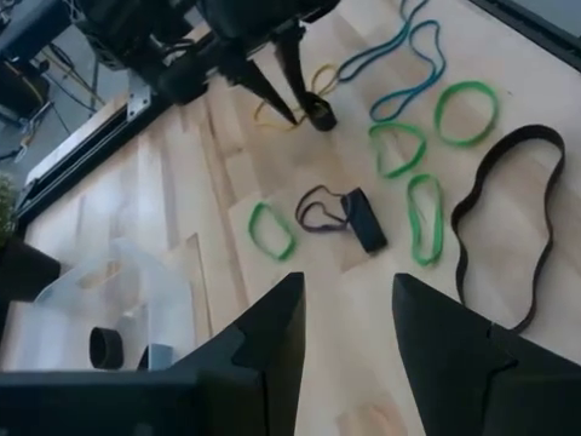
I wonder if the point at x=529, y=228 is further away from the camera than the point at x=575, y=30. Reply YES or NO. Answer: NO
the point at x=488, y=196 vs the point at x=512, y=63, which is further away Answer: point at x=512, y=63
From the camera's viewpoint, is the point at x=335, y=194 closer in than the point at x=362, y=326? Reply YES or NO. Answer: NO
